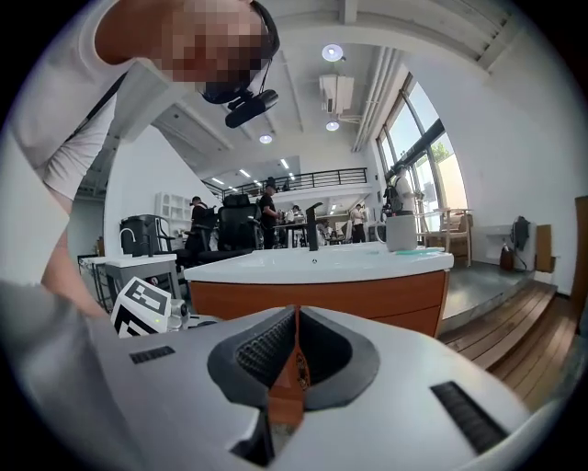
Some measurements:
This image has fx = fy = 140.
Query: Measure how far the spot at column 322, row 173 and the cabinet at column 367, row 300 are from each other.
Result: Measured in 3D, the distance from the spot at column 322, row 173 to the cabinet at column 367, row 300 is 7.18 meters.
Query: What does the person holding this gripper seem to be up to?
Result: They seem to be guiding a hand-held gripper near a white basin, perhaps to record a demonstration, though the exact task isn't clear.
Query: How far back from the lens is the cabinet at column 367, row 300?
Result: In camera coordinates, the cabinet at column 367, row 300 has a depth of 0.23 meters.
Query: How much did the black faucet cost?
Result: I can't tell what the faucet cost, since nothing in the photo shows its price.
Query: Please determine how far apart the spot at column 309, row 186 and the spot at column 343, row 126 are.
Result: Going straight from the spot at column 309, row 186 to the spot at column 343, row 126 covers 3.56 meters.
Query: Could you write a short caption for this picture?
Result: A fisheye view from a gripper shows a white basin with a black faucet in a bright, high-ceilinged workspace.
